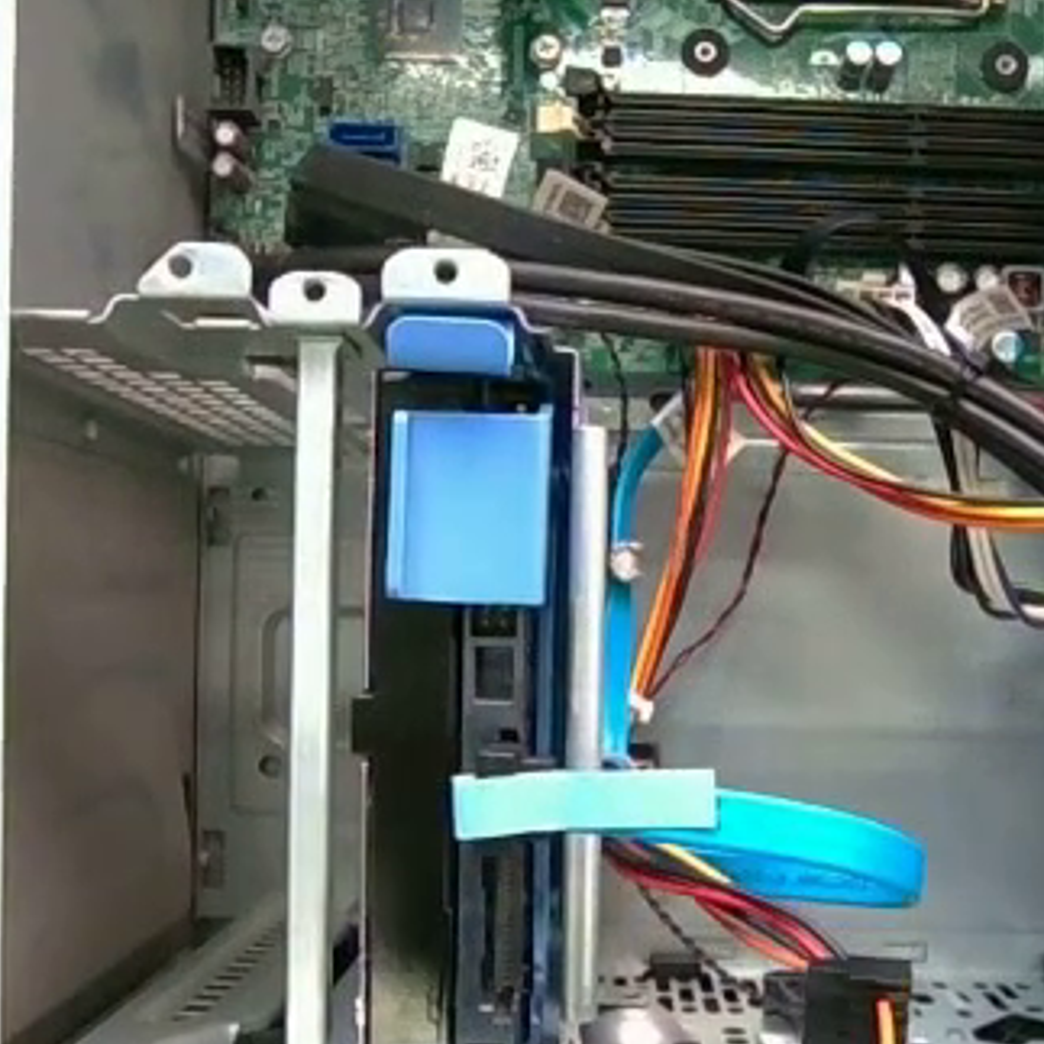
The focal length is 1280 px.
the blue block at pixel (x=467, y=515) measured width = 22mm
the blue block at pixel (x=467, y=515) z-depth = 174mm
